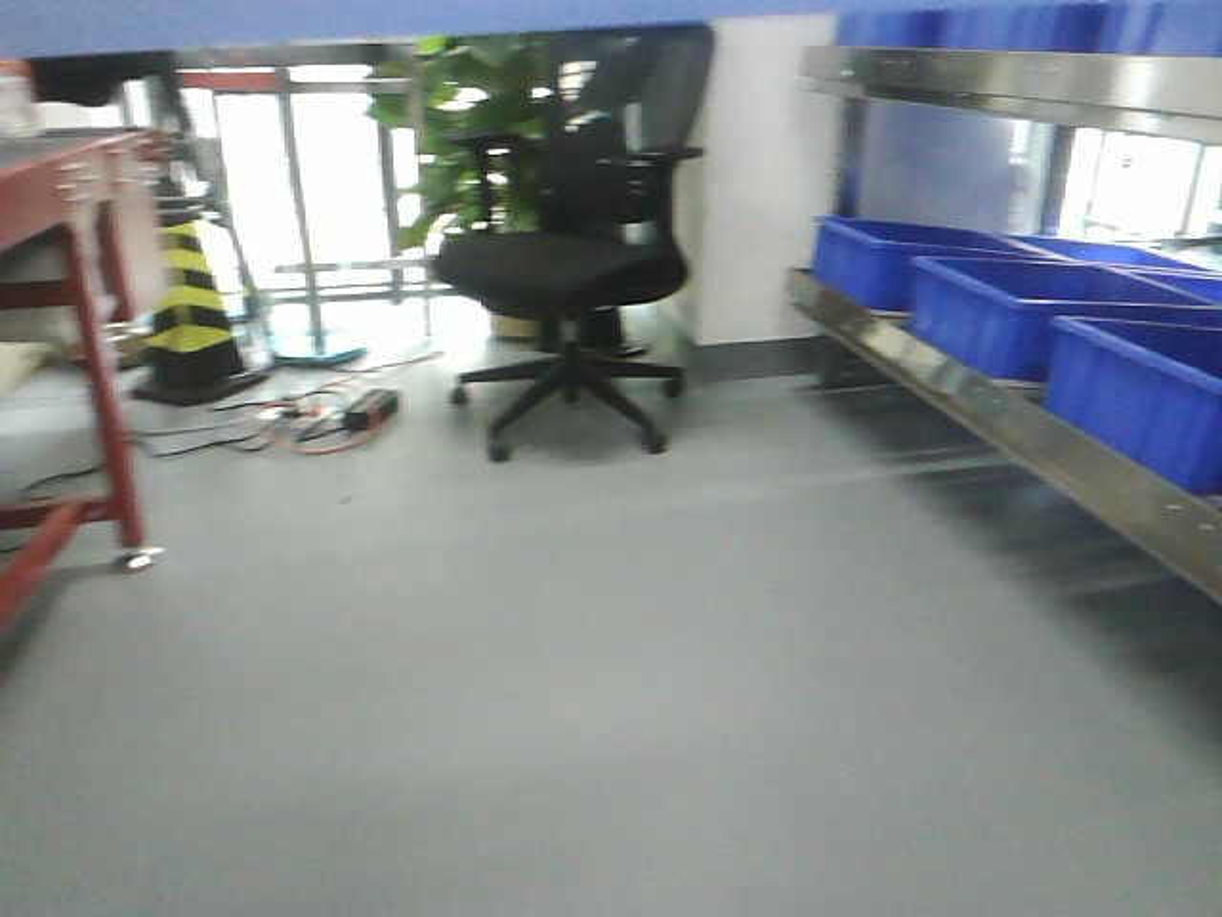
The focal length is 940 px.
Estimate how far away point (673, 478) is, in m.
2.19
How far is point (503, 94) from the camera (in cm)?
278.4
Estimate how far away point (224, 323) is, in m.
2.72
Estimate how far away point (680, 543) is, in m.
1.89
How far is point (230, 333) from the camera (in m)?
2.75
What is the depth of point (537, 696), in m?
1.49
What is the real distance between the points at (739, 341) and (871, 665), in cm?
133.8
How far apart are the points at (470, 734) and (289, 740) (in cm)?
27.1
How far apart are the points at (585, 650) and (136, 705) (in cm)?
71.7
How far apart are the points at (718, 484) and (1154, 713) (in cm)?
99.7
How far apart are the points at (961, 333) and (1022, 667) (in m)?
0.69
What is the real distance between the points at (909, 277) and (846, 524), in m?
0.58
